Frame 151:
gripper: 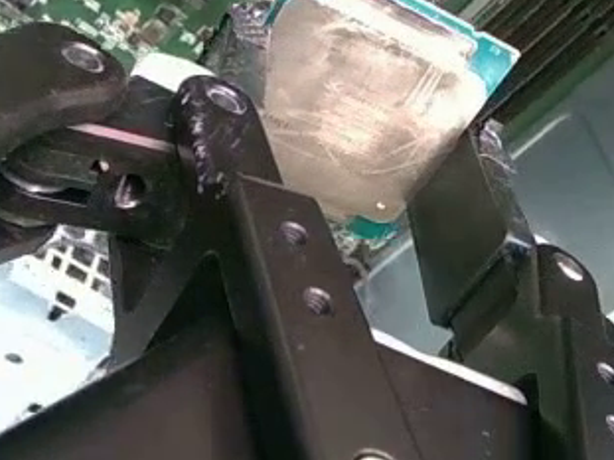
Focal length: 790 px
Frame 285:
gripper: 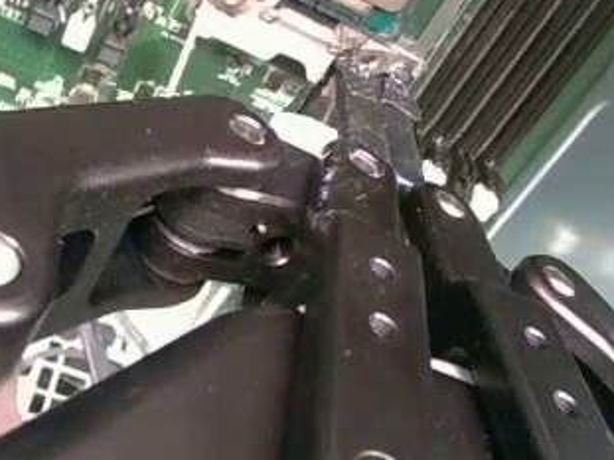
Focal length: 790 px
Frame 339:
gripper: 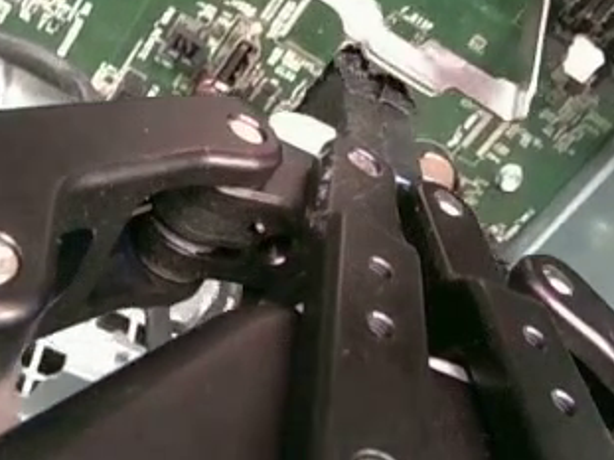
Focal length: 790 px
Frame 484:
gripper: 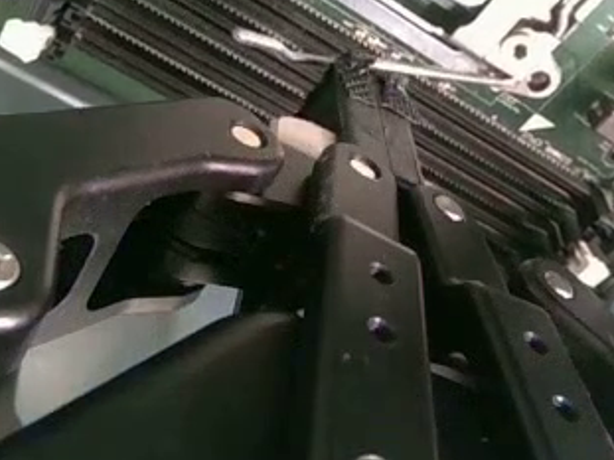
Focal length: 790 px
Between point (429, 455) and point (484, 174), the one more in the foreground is point (429, 455).
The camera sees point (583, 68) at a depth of 18 centimeters.
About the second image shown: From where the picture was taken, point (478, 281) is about 10 centimeters away.
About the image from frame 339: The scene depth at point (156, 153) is 10 centimeters.
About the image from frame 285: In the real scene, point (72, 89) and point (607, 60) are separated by 17 centimeters, point to point.
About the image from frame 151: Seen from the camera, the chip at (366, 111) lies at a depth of 14 centimeters.
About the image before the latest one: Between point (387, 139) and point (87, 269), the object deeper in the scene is point (387, 139).
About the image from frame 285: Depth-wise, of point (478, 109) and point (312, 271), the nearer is point (312, 271).
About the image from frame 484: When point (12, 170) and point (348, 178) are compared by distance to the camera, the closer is point (12, 170).
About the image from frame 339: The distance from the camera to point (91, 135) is 9 centimeters.
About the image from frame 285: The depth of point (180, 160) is 10 centimeters.
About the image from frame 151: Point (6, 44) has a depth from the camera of 10 centimeters.
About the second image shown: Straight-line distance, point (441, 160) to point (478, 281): 15 centimeters.
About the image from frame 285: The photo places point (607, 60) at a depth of 24 centimeters.
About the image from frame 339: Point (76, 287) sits 10 centimeters from the camera.
